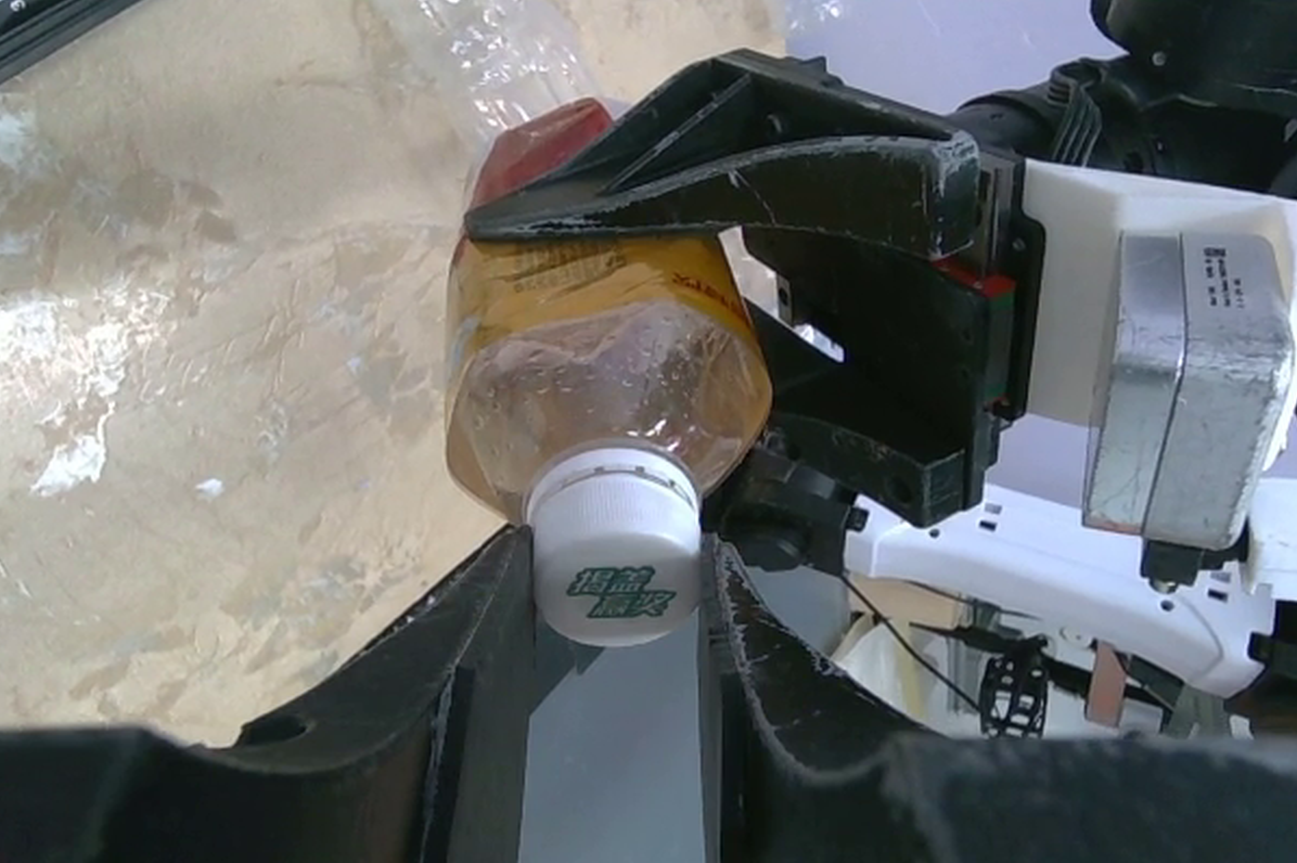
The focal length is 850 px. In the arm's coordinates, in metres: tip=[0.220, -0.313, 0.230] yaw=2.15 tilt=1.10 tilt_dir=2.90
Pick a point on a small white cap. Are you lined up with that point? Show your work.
Small white cap: pixel (614, 510)
Where the gripper would land if lowered vertically: (67, 409)
Offset right in the image ≈ -0.011 m (measured parallel to the ground, though from here the point appears right of the landing spot)
Offset up in the image ≈ 0.011 m (measured parallel to the ground, though from here the point appears below the landing spot)
Image right, in the arm's axes = (cos(yaw), sin(yaw)) = (cos(2.15), sin(2.15)) = (-0.547, 0.837)
Image up, in the arm's axes = (-sin(yaw), cos(yaw)) = (-0.837, -0.547)
Move = offset right · image right + offset up · image up = -0.011 · (-0.547, 0.837) + 0.011 · (-0.837, -0.547) = (-0.003, -0.015) m
Target = tip + move = (0.220, -0.313) + (-0.003, -0.015) = (0.217, -0.328) m
Length of the move = √((-0.003)² + (-0.015)²) = 0.015 m
Lined up (within 0.02 m)? 0.015 < 0.02, so yes
